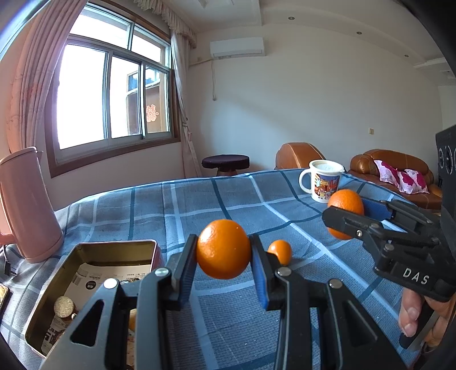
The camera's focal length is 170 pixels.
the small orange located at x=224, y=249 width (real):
3 cm
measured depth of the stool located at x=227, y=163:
205 cm
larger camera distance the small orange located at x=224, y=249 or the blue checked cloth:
the blue checked cloth
